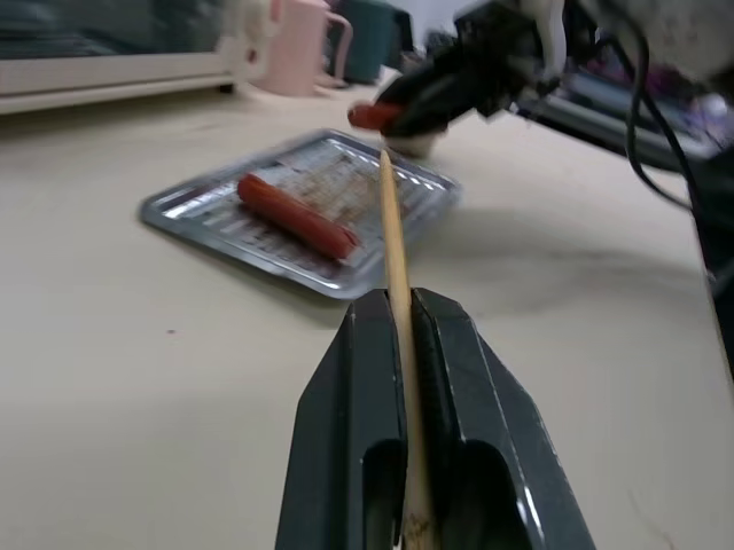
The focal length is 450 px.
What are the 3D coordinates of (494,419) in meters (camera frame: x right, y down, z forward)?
(0.018, 0.019, 0.061)

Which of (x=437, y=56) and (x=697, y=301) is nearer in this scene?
(x=437, y=56)

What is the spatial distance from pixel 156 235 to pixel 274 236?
6.2 centimetres

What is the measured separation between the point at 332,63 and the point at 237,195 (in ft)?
1.38

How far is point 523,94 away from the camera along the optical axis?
26.9cm

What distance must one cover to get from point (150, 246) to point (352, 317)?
0.606ft

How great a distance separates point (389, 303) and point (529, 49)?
232 mm

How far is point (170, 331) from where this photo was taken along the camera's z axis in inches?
7.29

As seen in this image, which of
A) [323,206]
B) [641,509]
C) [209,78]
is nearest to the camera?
[641,509]

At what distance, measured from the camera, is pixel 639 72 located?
0.962 feet

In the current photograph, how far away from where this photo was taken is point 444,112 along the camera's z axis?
0.908 ft

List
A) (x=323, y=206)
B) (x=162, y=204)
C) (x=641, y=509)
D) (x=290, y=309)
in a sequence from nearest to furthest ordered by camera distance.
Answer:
(x=641, y=509) < (x=290, y=309) < (x=162, y=204) < (x=323, y=206)

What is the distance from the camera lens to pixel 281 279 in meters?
0.23

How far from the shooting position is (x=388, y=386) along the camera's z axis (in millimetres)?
64

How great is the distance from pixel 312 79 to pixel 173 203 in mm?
331

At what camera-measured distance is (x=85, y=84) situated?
0.29 metres

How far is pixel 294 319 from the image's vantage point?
0.21 meters

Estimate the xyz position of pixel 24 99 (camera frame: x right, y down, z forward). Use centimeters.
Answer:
(-19.9, -10.7, 26.3)

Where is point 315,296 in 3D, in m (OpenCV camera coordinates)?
(-0.023, 0.009, 0.226)

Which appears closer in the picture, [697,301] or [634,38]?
[634,38]

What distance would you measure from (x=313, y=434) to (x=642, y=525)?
0.16 m

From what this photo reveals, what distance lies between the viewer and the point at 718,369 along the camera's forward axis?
272mm

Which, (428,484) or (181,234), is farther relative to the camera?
(181,234)
